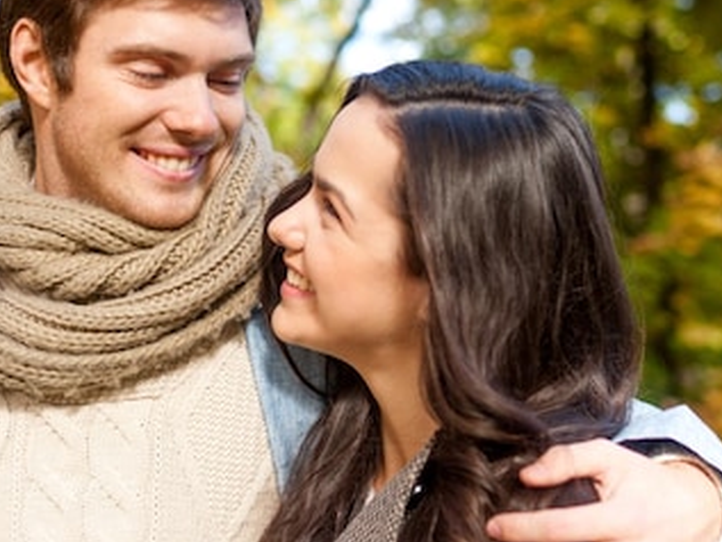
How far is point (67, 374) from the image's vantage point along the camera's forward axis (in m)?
1.84

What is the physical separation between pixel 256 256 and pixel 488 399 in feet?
1.79

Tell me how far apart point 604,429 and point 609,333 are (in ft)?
0.55

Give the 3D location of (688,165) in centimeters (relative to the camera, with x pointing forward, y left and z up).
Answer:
(881, -241, 78)

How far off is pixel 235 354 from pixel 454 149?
0.60 m

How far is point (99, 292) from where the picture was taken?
190 cm

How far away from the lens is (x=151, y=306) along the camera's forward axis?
72.4 inches

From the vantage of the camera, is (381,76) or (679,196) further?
(679,196)

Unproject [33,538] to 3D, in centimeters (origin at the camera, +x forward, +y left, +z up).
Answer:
(187, 49, -40)

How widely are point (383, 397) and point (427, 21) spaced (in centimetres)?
1231

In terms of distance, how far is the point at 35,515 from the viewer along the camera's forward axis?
6.17ft

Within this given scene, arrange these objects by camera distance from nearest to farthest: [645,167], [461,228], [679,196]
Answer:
[461,228] → [679,196] → [645,167]

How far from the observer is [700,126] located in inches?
419

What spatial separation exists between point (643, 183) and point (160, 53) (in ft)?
33.5

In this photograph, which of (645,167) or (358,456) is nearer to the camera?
(358,456)

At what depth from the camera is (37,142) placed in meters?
2.14

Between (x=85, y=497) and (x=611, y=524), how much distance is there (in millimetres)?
858

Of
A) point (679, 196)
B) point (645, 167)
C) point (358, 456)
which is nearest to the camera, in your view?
point (358, 456)

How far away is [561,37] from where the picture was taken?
10.8 meters

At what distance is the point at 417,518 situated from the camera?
1626 mm

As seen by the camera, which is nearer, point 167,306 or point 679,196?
point 167,306

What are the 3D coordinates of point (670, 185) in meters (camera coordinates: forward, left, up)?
(11.14, -2.88, 0.79)

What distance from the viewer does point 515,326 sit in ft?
5.23
